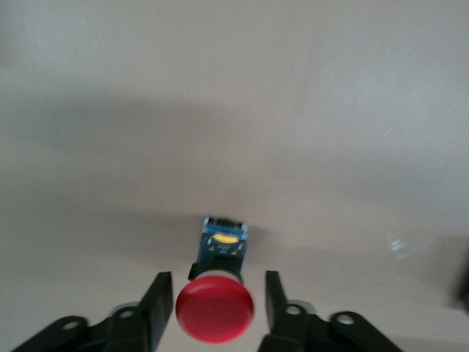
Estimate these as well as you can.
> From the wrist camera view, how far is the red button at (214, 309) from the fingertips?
approx. 0.024 metres
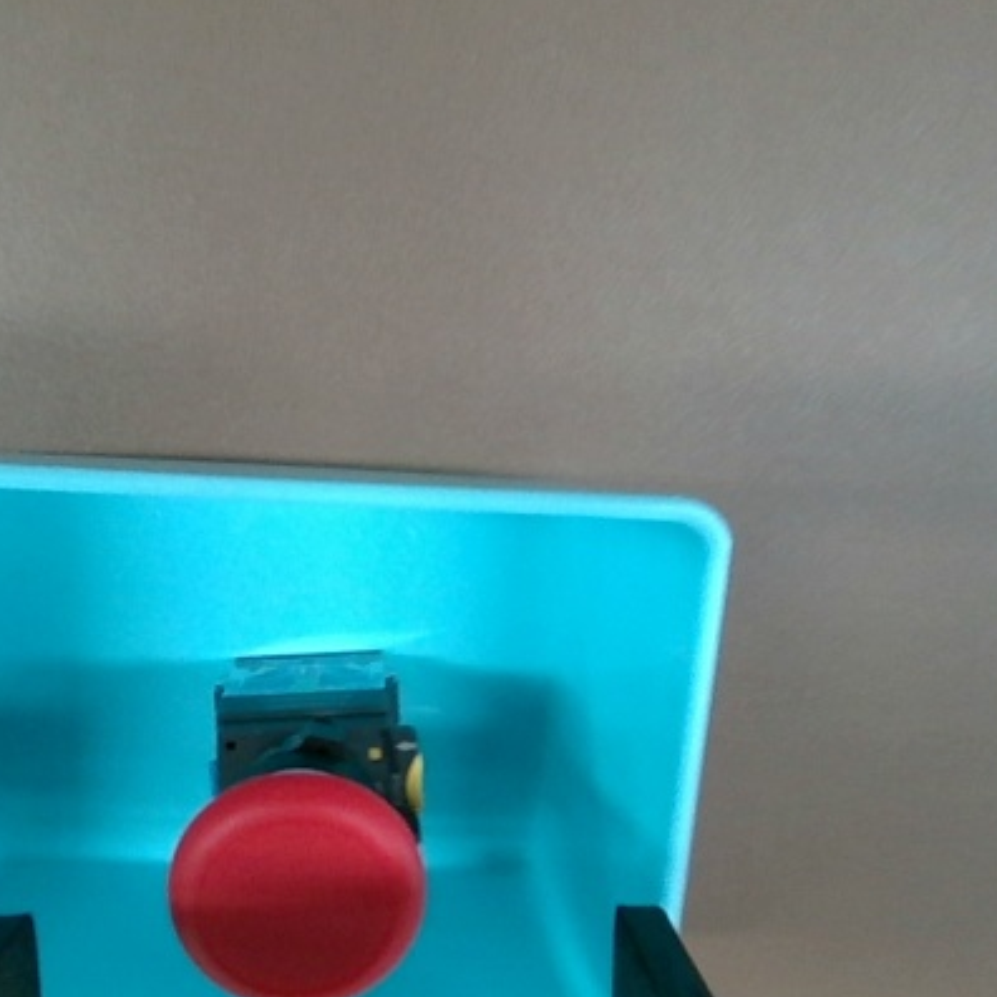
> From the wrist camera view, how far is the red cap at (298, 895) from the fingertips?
approx. 0.023 metres
